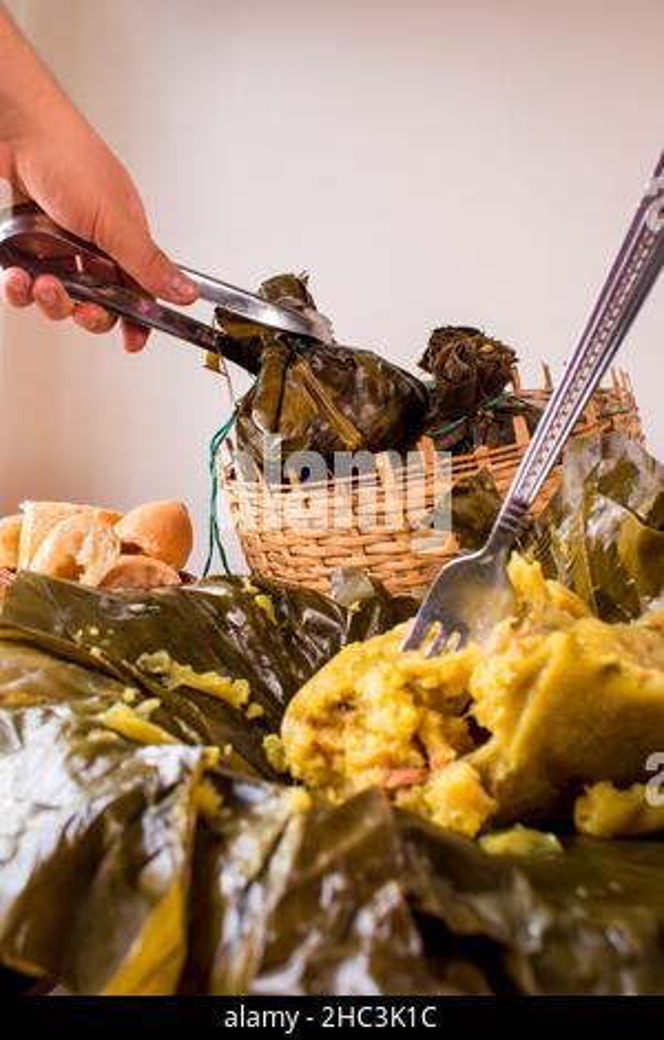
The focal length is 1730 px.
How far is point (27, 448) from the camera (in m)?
2.04
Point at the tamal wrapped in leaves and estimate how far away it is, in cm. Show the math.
Location: (317, 390)
Edge pixels: (220, 346), (417, 432)
Apparent size = √((417 − 220)² + (432 − 346)²) = 215 px
Physical size ≈ 16.2 cm
Depth = focal length × physical size ÷ apparent size = 1730 × 16.2 ÷ 215 = 130.4 cm
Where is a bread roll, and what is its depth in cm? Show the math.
Location: (47, 521)
Edge pixels: (21, 536), (113, 510)
Apparent size = √((113 − 21)² + (536 − 510)²) = 96 px
Physical size ≈ 7.7 cm
Depth = focal length × physical size ÷ apparent size = 1730 × 7.7 ÷ 96 = 138.8 cm
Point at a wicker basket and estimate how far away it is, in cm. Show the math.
Location: (390, 534)
Edge pixels: (244, 552), (638, 414)
Apparent size = √((638 − 244)² + (552 − 414)²) = 417 px
Physical size ≈ 29.9 cm
Depth = focal length × physical size ÷ apparent size = 1730 × 29.9 ÷ 417 = 124.0 cm
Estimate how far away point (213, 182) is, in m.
2.02
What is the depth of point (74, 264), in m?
1.31
